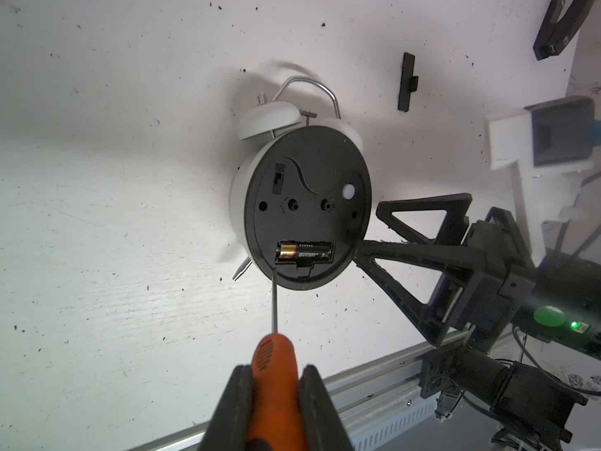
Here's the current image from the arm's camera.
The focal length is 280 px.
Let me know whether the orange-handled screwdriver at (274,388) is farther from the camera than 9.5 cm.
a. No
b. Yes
a
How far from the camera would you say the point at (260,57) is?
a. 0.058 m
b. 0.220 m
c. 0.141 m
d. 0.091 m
b
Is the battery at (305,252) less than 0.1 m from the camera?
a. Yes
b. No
b
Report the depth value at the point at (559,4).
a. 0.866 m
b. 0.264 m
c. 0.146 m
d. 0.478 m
d
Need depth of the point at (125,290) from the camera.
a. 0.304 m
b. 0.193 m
b
